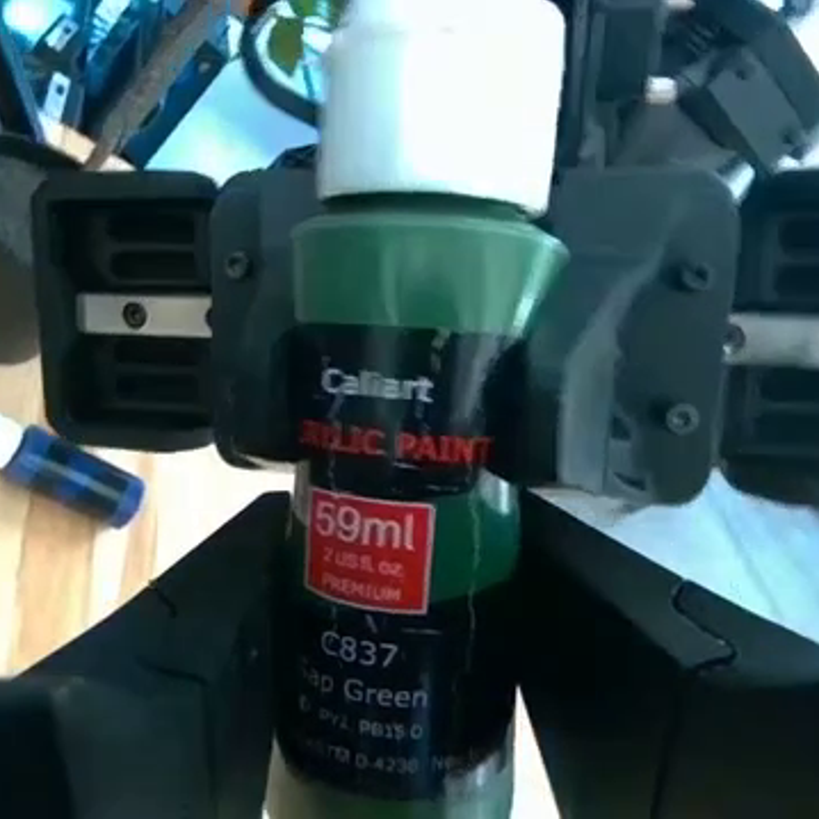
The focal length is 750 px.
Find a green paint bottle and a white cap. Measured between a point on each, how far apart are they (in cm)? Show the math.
Green paint bottle: at (427, 263), depth ≈ 7.6 cm
White cap: at (443, 65), depth ≈ 7.6 cm
Gap in the image plane ≈ 2.0 cm
Depth gap = 7.6 − 7.6 = 0.0 cm
Total distance = √(gap in the image plane² + depth gap²) = √(2.0² + 0.0²) = 2.0 cm
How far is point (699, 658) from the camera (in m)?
0.063
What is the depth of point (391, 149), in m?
0.078
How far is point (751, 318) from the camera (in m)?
0.151
